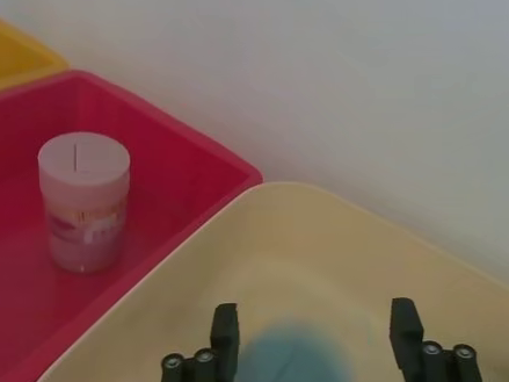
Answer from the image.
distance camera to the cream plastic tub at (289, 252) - 13.4 inches
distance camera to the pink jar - 9.9 inches
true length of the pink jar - 3.4 inches
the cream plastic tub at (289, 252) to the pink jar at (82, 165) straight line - 6.1 inches
